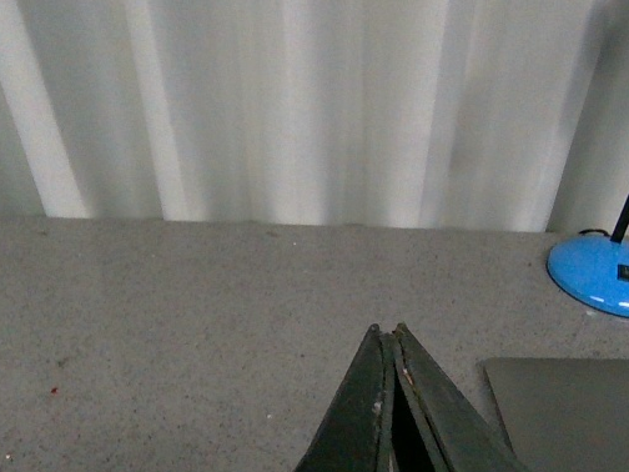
Operator: What's the depth to the point at (563,99) (m)?
Robot: 0.536 m
Operator: Estimate, in the real 3D scene, the distance from the point at (170,249) to the point at (398,84). [m]
Robot: 0.321 m
Operator: What's the depth of the point at (147,296) in this frame (m)?
Robot: 0.512 m
Operator: How far does the camera sit from the point at (574,222) (m)?
Robot: 0.643 m
Operator: Tell me how far into the scene the point at (308,234) sits, measured from the camera. [m]
Robot: 0.620 m
